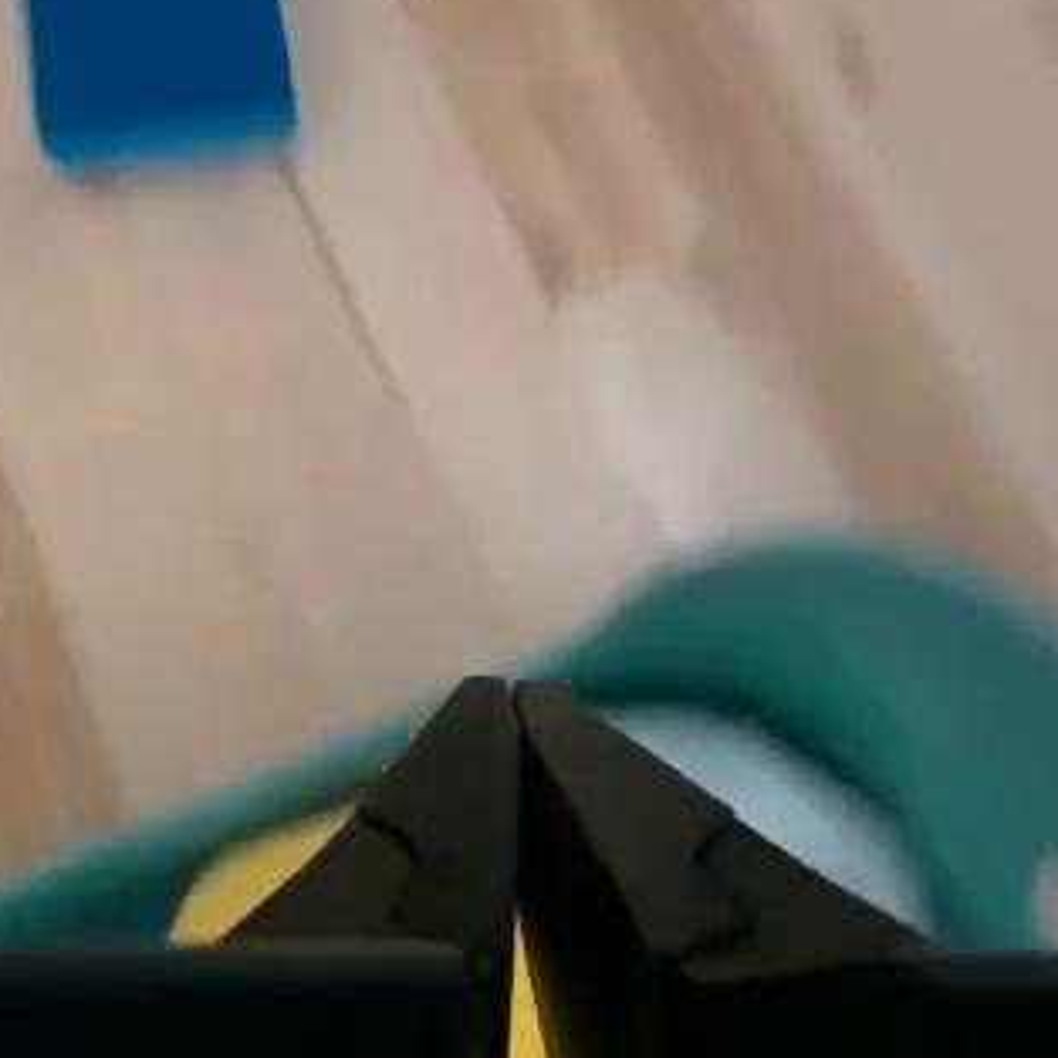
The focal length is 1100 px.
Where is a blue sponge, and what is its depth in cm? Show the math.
Position in the image: (157, 28)
Edges: (33, 50), (286, 27)
Apparent size = sqrt((286 - 33)^2 + (50 - 27)^2) = 254 px
Real size ≈ 6.4 cm
Distance = focal length * real size / apparent size = 1100 * 6.4 / 254 = 27.7 cm
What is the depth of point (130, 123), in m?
0.27
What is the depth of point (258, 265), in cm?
27.4
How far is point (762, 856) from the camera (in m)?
0.07
